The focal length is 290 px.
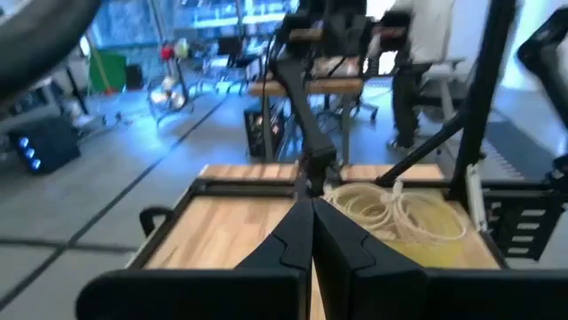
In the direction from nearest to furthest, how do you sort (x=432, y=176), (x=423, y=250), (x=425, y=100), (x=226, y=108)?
1. (x=423, y=250)
2. (x=432, y=176)
3. (x=425, y=100)
4. (x=226, y=108)

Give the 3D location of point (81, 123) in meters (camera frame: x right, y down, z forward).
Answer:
(-2.770, -0.538, 3.850)

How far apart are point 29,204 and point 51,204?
21.0cm

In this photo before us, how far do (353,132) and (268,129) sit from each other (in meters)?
1.34

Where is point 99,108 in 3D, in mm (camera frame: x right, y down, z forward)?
(-3127, -922, 4788)

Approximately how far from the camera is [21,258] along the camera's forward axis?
191.1 centimetres

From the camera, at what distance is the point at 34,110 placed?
3.26m

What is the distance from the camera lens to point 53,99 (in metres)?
3.35

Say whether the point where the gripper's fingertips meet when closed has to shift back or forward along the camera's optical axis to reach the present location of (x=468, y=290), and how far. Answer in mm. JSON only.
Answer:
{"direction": "back", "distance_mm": 74}

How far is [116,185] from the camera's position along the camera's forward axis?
2694mm

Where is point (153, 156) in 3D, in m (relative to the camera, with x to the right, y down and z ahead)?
(-1.467, -0.077, 3.186)

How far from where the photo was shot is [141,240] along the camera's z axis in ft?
6.50

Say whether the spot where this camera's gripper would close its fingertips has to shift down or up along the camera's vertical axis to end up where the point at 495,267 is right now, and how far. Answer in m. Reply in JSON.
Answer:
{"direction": "down", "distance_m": 0.183}

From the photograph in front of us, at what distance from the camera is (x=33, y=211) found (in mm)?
2408

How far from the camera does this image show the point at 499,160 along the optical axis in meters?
2.51

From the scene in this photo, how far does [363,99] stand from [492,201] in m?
3.48

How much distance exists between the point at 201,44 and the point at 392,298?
503.3 centimetres

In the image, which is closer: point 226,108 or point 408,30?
point 408,30

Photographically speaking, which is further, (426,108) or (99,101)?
(99,101)

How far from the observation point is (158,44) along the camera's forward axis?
16.154 feet

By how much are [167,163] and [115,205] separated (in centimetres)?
73.3

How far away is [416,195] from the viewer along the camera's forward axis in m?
0.68

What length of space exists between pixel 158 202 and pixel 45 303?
963mm

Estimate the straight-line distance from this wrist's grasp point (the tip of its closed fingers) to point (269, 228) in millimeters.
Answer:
621

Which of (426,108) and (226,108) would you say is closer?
(426,108)

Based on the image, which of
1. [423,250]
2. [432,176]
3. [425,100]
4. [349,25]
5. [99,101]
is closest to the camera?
[349,25]

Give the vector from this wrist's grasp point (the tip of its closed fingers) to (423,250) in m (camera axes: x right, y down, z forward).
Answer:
(0.251, 0.146, 0.432)
